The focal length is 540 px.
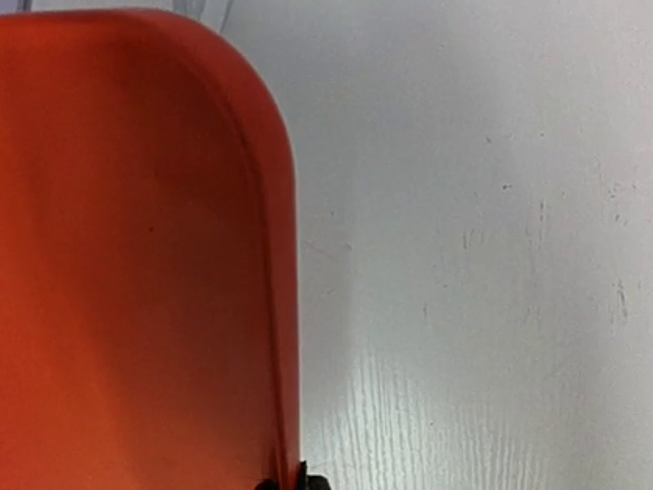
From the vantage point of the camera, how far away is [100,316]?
3.70 inches

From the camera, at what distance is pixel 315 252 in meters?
0.257

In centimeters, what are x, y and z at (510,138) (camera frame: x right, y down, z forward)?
(8.9, -5.1, 24.6)

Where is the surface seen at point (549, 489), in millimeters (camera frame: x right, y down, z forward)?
(117, 126, 243)

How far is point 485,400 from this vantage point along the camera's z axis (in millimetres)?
248

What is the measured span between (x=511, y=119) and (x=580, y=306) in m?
0.097

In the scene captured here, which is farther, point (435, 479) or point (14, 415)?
point (435, 479)

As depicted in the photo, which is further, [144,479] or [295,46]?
[295,46]

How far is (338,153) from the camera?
25.6 centimetres

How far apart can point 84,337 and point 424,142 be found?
19.3 centimetres

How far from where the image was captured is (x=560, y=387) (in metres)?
0.243

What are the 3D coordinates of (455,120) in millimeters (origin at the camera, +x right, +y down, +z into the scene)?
(63, -59, 249)

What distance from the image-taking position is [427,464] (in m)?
0.251

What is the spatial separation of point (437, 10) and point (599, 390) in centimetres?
20.8

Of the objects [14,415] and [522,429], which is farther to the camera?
[522,429]

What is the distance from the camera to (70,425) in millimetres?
106

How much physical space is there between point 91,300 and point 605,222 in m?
0.234

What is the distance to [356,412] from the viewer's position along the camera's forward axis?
0.255 metres

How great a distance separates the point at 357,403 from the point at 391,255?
0.244 ft

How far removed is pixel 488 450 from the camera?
24.7 centimetres

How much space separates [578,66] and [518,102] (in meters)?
0.040
